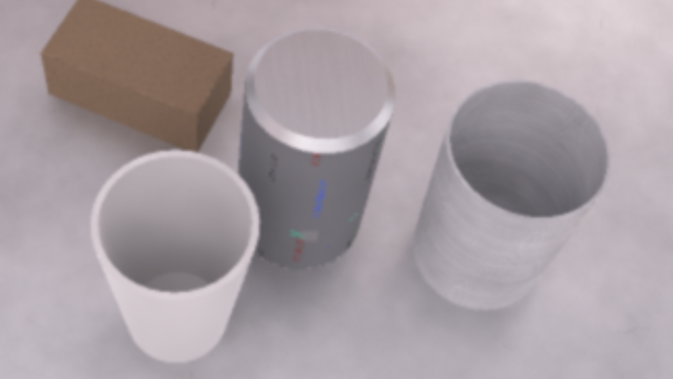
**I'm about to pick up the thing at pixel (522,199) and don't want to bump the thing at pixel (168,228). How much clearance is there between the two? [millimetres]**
88

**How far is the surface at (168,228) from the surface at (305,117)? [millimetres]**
99

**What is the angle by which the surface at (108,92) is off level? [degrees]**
89

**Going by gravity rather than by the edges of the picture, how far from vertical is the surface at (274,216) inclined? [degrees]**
0

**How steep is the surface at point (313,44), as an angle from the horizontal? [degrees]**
0

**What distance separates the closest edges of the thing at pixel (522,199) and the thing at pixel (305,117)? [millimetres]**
26

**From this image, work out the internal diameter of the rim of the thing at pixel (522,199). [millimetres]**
70

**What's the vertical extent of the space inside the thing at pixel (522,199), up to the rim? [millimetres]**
97

